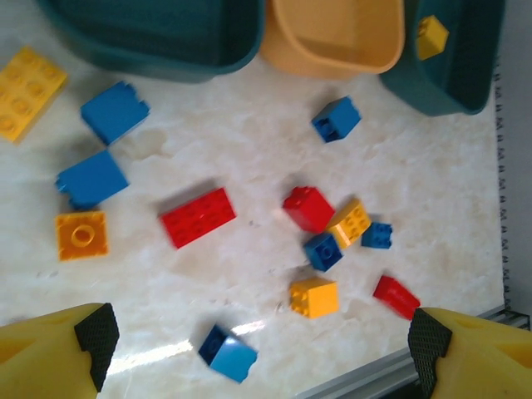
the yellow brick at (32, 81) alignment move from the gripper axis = left by 0.17 m; up by 0.05 m
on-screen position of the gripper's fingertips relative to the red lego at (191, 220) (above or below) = below
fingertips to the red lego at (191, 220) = 0.20 m
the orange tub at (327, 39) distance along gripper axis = 0.36 m
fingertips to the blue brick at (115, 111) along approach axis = 0.18 m
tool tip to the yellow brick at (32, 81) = 0.25 m
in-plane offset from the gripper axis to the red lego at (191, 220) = left by 0.06 m; down by 0.07 m
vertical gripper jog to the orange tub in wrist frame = up by 0.08 m
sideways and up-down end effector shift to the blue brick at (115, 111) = left by 0.11 m; up by 0.03 m
